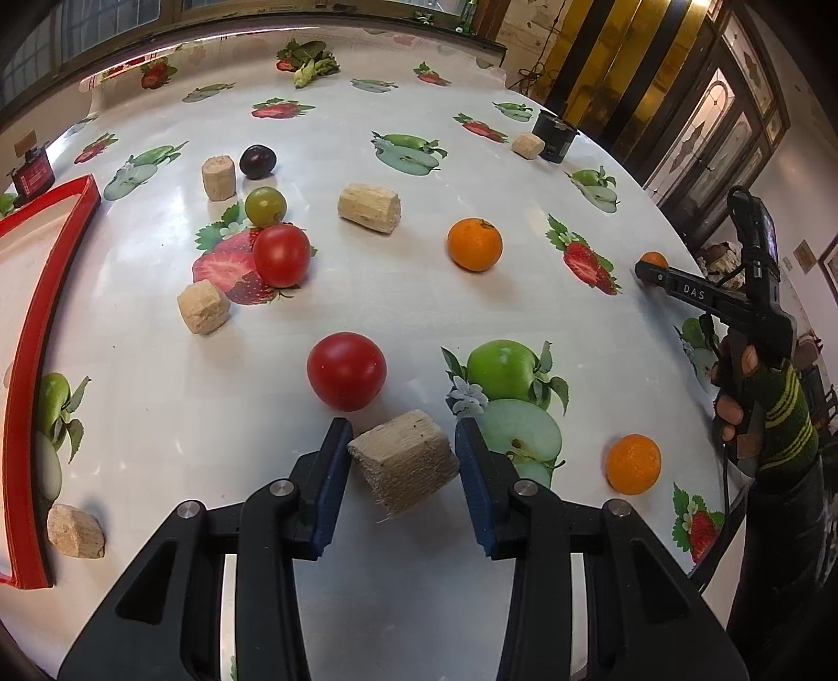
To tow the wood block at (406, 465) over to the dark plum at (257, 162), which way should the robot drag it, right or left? left
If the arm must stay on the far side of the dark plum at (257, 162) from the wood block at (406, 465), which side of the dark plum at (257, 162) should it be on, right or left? left
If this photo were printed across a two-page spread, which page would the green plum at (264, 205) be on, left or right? left
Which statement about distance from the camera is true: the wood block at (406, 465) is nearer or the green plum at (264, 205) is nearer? the wood block is nearer
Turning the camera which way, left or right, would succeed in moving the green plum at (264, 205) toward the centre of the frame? left
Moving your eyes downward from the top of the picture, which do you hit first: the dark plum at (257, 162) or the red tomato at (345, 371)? the dark plum
